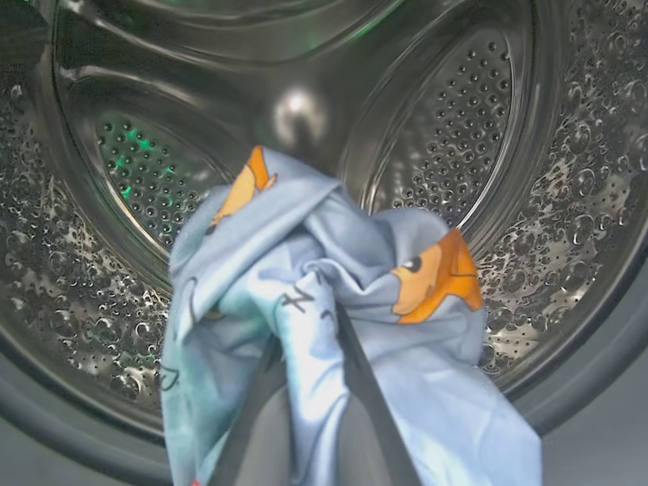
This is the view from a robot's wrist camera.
**Question:** How much distance lies between the steel drum at 510,120 and the surface at 480,74, point to point?
Options: 5.7 cm | 3.1 cm
**Answer:** 5.7 cm

**Question:** How much distance lies between the surface at 470,192 and the surface at 366,143, point to point?
Options: 7.3 cm | 13.2 cm | 4.0 cm | 24.0 cm
**Answer:** 13.2 cm

**Question:** How much distance lies between the surface at 101,170 and the surface at 317,82, point to point?
Options: 16.8 cm | 25.0 cm | 11.3 cm
**Answer:** 25.0 cm

